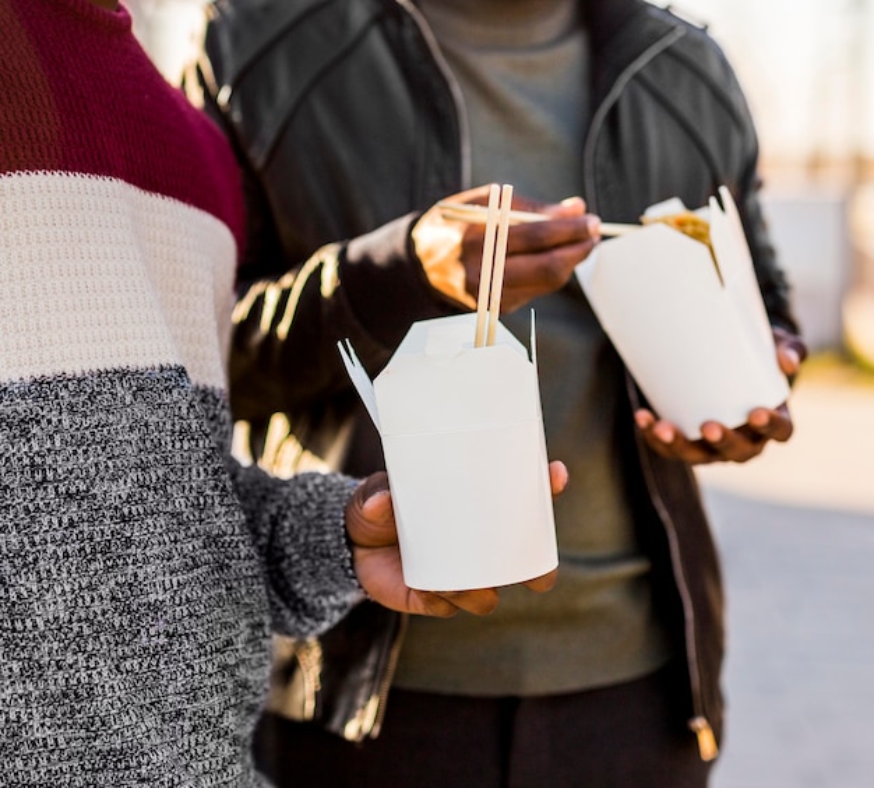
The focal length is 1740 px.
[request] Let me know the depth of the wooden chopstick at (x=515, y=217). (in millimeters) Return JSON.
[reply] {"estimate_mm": 1159}
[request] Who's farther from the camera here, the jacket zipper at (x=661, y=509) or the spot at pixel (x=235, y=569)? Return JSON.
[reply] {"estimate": "jacket zipper at (x=661, y=509)"}
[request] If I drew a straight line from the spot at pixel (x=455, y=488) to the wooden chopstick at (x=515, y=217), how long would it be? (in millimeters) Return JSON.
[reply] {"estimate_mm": 218}
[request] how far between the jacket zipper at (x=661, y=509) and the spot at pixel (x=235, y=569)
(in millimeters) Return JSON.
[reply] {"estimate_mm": 465}
